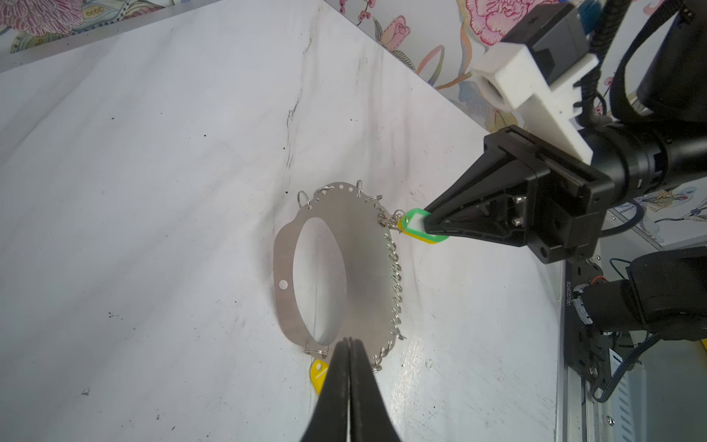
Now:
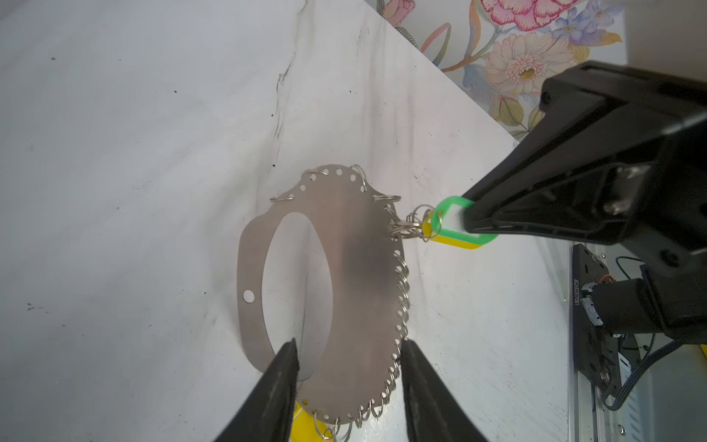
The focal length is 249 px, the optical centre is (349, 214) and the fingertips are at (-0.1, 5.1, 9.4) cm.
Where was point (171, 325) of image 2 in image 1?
[210, 327]
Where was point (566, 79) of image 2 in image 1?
[495, 138]
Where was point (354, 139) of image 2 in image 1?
[356, 162]
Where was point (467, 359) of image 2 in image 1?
[459, 355]
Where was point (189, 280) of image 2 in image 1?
[223, 291]
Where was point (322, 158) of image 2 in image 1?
[328, 180]
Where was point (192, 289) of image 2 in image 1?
[226, 299]
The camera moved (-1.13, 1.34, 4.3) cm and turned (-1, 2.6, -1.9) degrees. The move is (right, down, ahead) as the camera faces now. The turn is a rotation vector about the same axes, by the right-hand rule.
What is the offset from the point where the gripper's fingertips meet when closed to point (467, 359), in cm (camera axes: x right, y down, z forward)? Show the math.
In image 1: (459, 355)
Lens distortion: small
With the camera's turn undone = (459, 355) rotated by (1, -2.6, 1.9) degrees = (440, 350)
Parallax in x = 440 - 467 = -27 px
Pixels from centre = 440 - 349 = 91 px
Depth = (focal length * move right - pixels from centre * move ahead) / parallax = (249 * (-1.13) - 91 * 4.3) / (-27) = (-281.37 - 391.3) / (-27) = -672.67 / (-27) = 24.9 cm
Right of the camera: about 11.9 cm
Down from the camera: about 13.6 cm
From the fingertips = (right, down, depth) - fingertips = (11.9, 13.6, 24.9) - (-0.1, 5.1, 9.4) = (12.0, 8.5, 15.5) cm
Would closing now pinch that exact spot? no
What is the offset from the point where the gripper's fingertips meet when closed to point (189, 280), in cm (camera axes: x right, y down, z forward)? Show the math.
In image 1: (223, 291)
Lens distortion: small
With the camera's turn undone = (223, 291) rotated by (1, -2.6, 1.9) degrees = (207, 284)
Parallax in x = 207 - 189 = 18 px
Pixels from centre = 207 - 349 = -142 px
Depth = (focal length * move right - pixels from centre * move ahead) / parallax = (249 * (-1.13) - (-142) * 4.3) / 18 = (-281.37 - (-610.6)) / 18 = 329.23 / 18 = 18.3 cm
Right of the camera: about -11.8 cm
Down from the camera: about 4.5 cm
From the fingertips = (right, down, depth) - fingertips = (-11.8, 4.5, 18.3) - (-0.1, 5.1, 9.4) = (-11.7, -0.6, 8.9) cm
Would closing now pinch that exact spot? no
